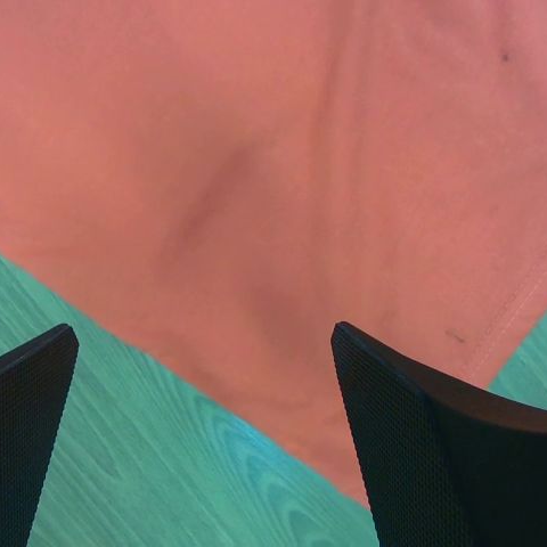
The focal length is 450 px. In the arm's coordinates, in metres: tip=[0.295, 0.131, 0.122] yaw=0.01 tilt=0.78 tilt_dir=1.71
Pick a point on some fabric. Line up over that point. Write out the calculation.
Fabric: at (231, 177)
Going straight down, the gripper lands at: (233, 290)
Error right in the image: about 0.000 m
Error up in the image: about 0.063 m
Image right, in the arm's axes = (cos(yaw), sin(yaw)) = (cos(0.01), sin(0.01)) = (1.000, 0.010)
Image up, in the arm's axes = (-sin(yaw), cos(yaw)) = (-0.010, 1.000)
Move = error right * image right + error up * image up = 0.000 * (1.000, 0.010) + 0.063 * (-0.010, 1.000) = (-0.001, 0.063) m
Goal = tip + move = (0.295, 0.131) + (-0.001, 0.063) = (0.294, 0.194) m
Length of the move = sqrt((-0.001)^2 + 0.063^2) = 0.063 m
Lined up before moving (within 0.02 m)? 0.063 >= 0.02, so no
